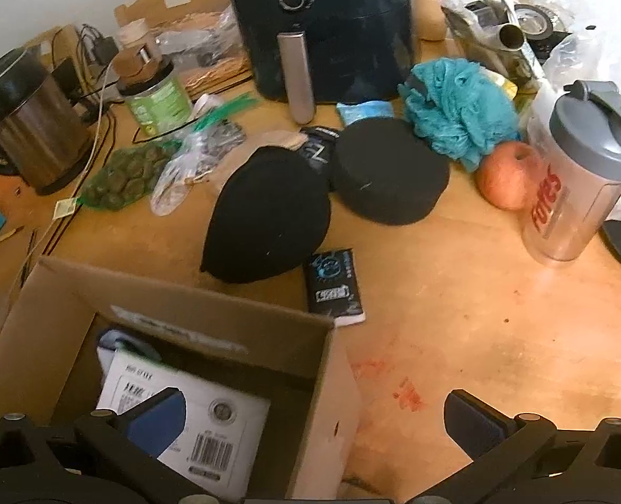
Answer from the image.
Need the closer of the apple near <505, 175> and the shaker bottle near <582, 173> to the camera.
the shaker bottle
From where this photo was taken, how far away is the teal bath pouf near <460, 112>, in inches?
14.8 in
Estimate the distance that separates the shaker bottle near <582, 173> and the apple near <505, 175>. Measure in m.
0.127 m
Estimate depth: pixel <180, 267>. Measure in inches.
18.0 in
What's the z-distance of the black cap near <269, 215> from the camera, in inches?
13.9 in
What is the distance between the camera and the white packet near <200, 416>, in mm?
275 mm
